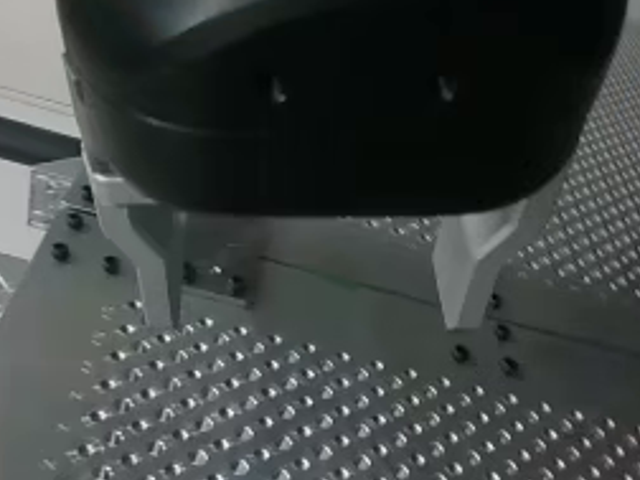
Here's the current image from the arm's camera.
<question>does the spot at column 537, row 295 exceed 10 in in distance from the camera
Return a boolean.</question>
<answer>True</answer>
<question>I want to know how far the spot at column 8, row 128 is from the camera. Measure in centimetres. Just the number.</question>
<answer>55.5</answer>
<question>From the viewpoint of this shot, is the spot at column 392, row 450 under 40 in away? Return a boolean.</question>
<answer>True</answer>
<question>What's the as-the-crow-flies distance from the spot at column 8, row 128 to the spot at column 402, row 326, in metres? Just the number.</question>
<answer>0.320</answer>
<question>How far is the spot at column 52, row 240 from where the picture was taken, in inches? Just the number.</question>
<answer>17.1</answer>
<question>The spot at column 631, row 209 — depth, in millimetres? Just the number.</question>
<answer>681</answer>
